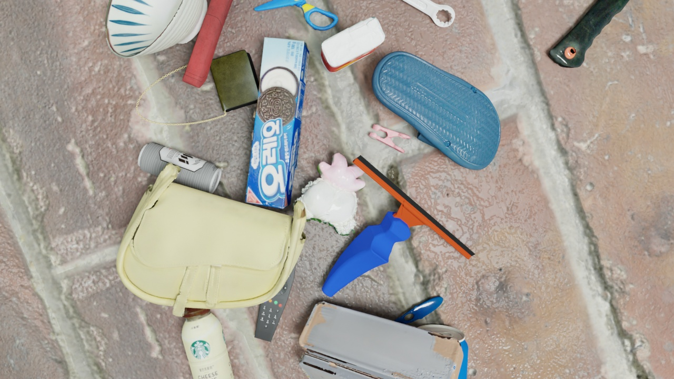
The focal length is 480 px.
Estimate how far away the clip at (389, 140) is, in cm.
68.5
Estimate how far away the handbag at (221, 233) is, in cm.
63.6
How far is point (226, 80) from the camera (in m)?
0.67
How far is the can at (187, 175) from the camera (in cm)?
67.5
